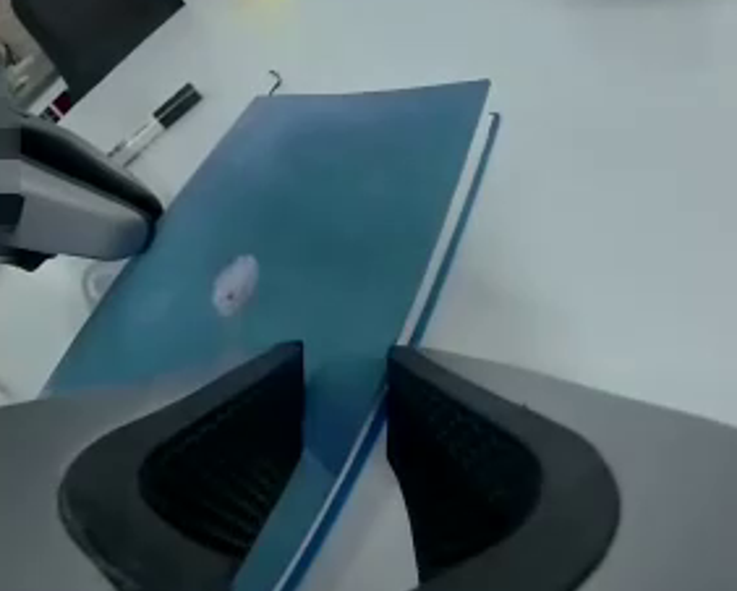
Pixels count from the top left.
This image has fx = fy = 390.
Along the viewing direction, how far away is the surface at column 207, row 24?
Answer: The estimated depth of the surface at column 207, row 24 from the camera is 35.5 cm.
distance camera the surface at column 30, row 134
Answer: The surface at column 30, row 134 lies at roughly 15.6 cm from the camera.
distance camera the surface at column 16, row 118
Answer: The surface at column 16, row 118 is at a depth of 15.0 cm.
